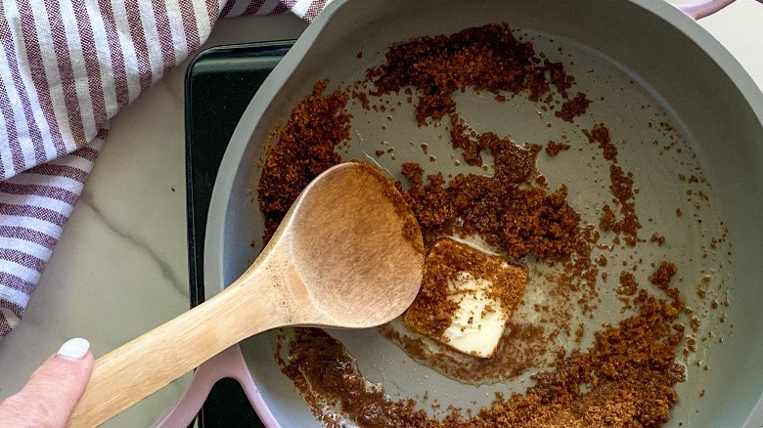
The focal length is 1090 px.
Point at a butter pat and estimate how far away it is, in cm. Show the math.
Location: (466, 298)
Opposite edges: (439, 341), (492, 255)
Size in the image = √((492 - 439)² + (341 - 255)²) = 101 px
Actual size ≈ 4.3 cm
Distance from the camera = focal length × actual size / size in the image = 1090 × 4.3 / 101 = 46.4 cm
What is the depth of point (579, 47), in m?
0.462
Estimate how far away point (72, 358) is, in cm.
37.6
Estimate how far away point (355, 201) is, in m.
0.444
